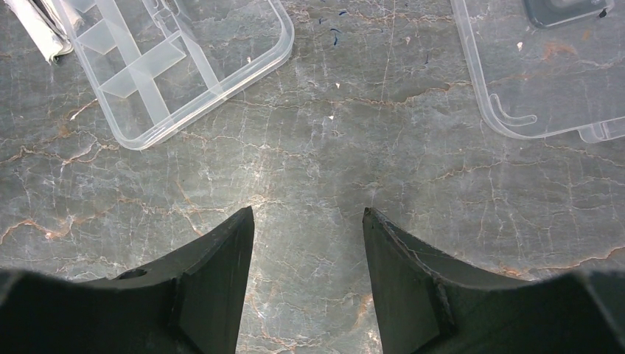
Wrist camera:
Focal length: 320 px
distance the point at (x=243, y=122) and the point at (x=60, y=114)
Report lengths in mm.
That's roughly 174 mm.
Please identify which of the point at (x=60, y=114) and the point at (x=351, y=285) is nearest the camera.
The point at (x=351, y=285) is closest.
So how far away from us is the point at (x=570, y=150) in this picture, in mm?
Roughly 203 mm from the viewpoint.
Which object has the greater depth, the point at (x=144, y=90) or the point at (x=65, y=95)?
The farther one is the point at (x=65, y=95).
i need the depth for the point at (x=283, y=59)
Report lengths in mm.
The depth is 237 mm.
